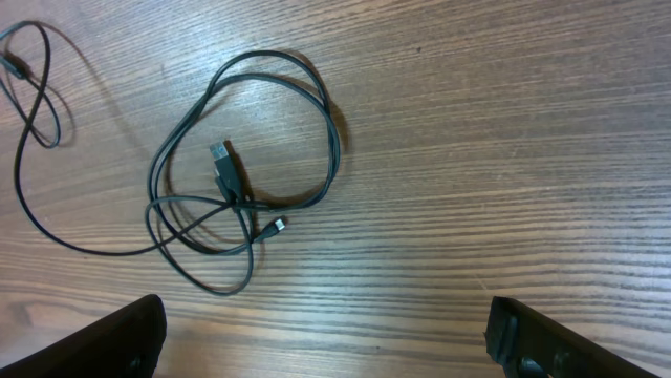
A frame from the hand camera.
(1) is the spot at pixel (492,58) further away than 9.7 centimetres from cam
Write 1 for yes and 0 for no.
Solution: 1
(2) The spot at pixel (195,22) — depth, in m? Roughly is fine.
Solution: 0.25 metres
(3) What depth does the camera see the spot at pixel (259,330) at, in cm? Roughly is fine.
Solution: 34 centimetres
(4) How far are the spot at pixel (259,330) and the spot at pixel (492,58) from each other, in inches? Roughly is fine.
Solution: 12 inches
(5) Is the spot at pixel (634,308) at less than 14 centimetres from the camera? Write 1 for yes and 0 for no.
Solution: 0
